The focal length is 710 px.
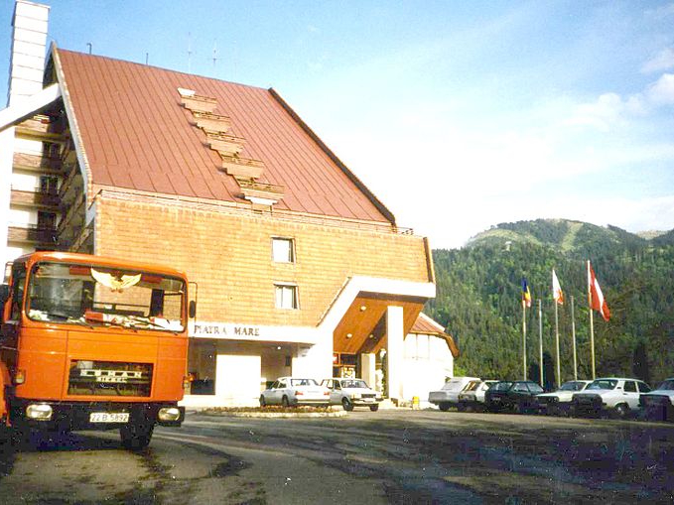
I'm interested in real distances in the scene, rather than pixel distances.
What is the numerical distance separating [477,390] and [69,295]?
26.1 m

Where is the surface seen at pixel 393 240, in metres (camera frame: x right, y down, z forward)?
(3.22, -0.68, 40.63)

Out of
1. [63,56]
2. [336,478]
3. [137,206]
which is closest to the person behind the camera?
[336,478]

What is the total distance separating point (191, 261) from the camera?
112 feet

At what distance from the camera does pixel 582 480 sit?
905 centimetres

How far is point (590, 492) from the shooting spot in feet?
26.7

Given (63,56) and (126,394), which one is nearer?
(126,394)

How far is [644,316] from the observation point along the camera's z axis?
7034 centimetres

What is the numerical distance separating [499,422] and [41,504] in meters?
17.2

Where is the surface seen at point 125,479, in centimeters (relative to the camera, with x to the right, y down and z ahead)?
(-247, 265, 824)

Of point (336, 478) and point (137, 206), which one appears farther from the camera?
point (137, 206)

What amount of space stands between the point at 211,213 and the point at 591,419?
1990 cm

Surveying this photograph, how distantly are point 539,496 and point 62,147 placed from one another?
143ft

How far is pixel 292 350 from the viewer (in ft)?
126

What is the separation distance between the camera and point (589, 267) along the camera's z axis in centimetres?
4141

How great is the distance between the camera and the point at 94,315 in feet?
32.9

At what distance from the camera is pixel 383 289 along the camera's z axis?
127ft

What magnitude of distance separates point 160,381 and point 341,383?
21561mm

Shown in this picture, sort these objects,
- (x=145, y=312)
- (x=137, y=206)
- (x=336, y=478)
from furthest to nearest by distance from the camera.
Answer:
(x=137, y=206), (x=145, y=312), (x=336, y=478)

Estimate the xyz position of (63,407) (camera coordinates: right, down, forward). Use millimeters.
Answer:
(-3748, 2118, 9657)

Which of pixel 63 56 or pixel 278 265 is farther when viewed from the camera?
pixel 63 56

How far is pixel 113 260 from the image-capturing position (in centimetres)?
1073

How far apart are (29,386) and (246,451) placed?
3.52m
